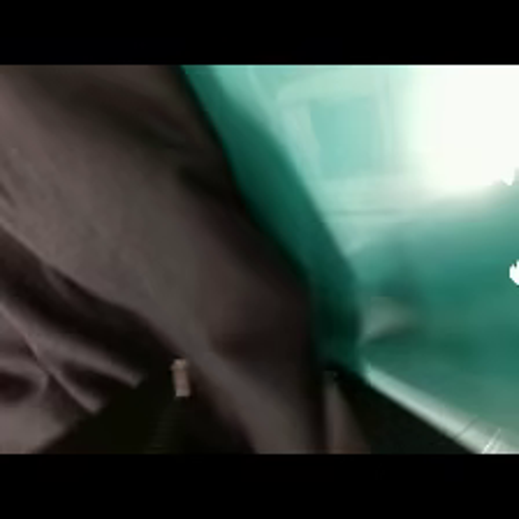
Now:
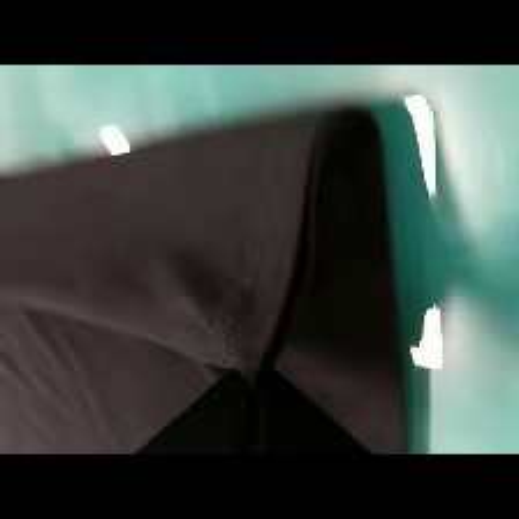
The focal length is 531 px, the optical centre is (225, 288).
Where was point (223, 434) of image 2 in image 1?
on the gripper
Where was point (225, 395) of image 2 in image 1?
on the gripper
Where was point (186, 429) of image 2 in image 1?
on the gripper
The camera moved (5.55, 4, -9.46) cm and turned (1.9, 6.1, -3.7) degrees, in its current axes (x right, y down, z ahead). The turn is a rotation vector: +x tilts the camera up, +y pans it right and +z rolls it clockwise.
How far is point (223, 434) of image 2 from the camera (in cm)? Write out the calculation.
Match in image 1: it moves with the camera, so can't triangulate
Depth by eye ≈ 11.5 cm
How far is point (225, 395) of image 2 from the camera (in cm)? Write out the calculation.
Match in image 1: it moves with the camera, so can't triangulate
Depth by eye ≈ 13.5 cm
